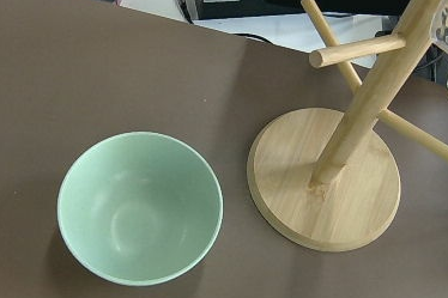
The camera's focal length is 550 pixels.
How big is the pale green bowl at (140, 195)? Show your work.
Physical size ≈ 13.3 cm
Opposite edges: (58, 208), (222, 208)
Size in pixels = 222 - 58 = 164 px
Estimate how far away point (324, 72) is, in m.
0.610
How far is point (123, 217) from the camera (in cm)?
49.3
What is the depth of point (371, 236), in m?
0.513
